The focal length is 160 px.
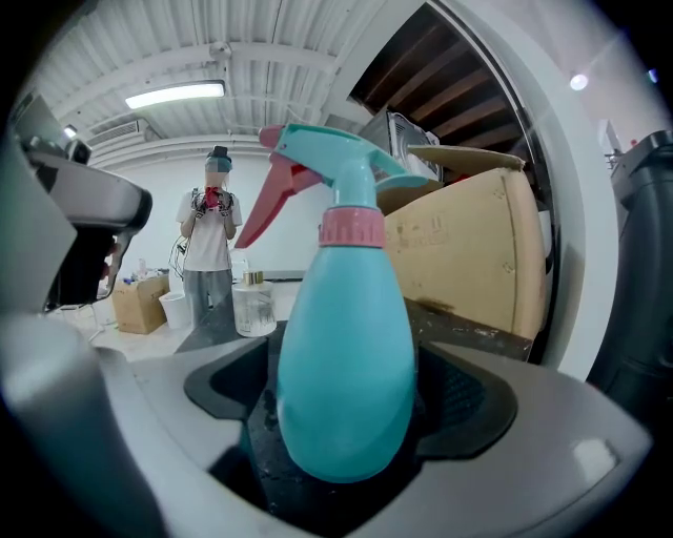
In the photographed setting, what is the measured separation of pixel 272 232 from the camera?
2.291m

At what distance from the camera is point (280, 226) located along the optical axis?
232.6 cm

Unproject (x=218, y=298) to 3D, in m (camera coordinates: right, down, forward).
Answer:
(-0.837, 0.231, 0.941)

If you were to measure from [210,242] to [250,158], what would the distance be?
2003 mm

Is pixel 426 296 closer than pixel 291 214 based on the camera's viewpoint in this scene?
Yes

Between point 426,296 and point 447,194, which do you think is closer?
point 447,194

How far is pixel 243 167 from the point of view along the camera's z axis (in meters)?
2.021

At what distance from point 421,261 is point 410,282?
0.075m

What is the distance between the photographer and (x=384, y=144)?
839mm

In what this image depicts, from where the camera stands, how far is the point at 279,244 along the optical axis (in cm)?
233.8

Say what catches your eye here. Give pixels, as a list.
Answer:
- bottle (343, 347)

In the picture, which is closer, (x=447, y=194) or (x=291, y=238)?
(x=447, y=194)

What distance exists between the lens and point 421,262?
374 millimetres

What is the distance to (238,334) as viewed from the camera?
0.210m

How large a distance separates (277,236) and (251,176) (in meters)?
1.057

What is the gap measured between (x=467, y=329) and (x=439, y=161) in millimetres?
414

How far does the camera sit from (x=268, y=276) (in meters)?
0.711

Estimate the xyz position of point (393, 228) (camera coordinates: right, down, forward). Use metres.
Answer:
(0.165, -0.111, 0.452)
